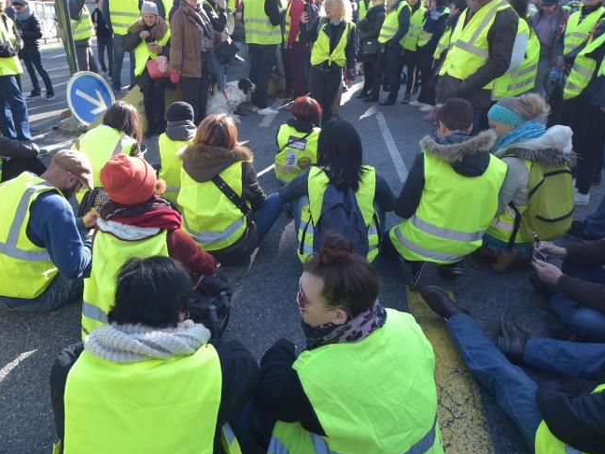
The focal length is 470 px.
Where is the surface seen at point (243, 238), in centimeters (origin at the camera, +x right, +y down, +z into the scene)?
(-45, 9, 351)

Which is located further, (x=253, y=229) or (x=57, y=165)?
(x=253, y=229)

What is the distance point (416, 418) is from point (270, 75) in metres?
7.36

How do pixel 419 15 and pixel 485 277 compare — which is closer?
pixel 485 277

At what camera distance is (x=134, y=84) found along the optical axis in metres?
7.00

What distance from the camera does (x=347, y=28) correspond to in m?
6.54

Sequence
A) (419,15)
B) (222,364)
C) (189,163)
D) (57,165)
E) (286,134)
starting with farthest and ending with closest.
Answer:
(419,15)
(286,134)
(189,163)
(57,165)
(222,364)

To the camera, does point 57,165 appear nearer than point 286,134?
Yes

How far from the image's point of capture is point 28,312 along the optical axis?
2918 mm

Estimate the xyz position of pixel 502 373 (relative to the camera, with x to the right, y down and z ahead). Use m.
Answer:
(1.00, 0.73, 2.52)

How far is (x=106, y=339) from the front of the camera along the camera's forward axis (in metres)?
1.38

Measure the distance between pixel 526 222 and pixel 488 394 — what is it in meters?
1.49

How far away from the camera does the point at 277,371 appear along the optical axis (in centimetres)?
181

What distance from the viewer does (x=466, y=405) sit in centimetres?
254

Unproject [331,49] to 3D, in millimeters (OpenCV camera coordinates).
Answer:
(384, -2431, 6482)

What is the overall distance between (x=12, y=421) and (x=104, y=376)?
1279mm

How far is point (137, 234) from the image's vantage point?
2.30 metres

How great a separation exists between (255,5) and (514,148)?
5283mm

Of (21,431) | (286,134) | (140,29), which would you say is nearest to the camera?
(21,431)

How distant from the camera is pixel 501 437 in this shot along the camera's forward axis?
2.39 metres

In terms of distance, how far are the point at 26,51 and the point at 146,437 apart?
8.66m

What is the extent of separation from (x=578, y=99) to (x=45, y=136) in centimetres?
657

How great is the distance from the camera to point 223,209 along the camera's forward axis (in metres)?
3.33
